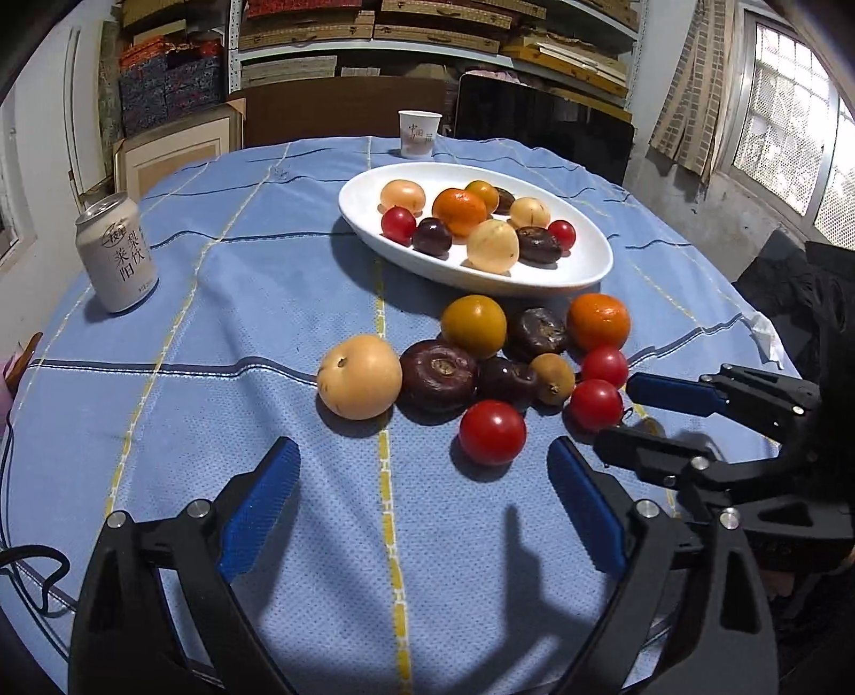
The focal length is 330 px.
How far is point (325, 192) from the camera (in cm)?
35.2
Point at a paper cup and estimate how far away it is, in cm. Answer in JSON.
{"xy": [420, 134], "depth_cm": 45.5}
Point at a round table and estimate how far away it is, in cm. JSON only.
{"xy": [161, 300], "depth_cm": 20.5}
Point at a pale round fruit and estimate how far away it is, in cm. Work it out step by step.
Location: (359, 376)
Endpoints: (323, 403), (396, 354)
Apparent span = sqrt((396 - 323)^2 + (403 - 354)^2) = 88 px
Physical span ≈ 4.1 cm
Depth = focal length * physical span / apparent span = 330 * 4.1 / 88 = 15.4 cm
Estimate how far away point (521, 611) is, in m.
0.100
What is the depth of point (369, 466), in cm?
14.5
